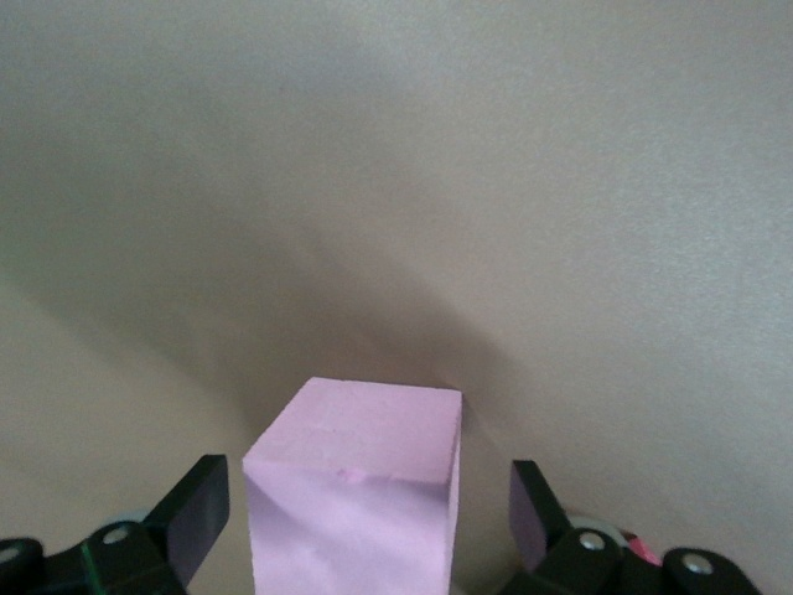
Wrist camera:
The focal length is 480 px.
Could you tell me the side and height adjustment to line the gripper up with the pink block in centimetres? Return JSON. Use signs: + is right and up.
Answer: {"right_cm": -0.3, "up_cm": 1.7}
Tell me how far into the scene the pink block sits, measured from the camera. Measure in centimetres. Return JSON.
Answer: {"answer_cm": 13.7}
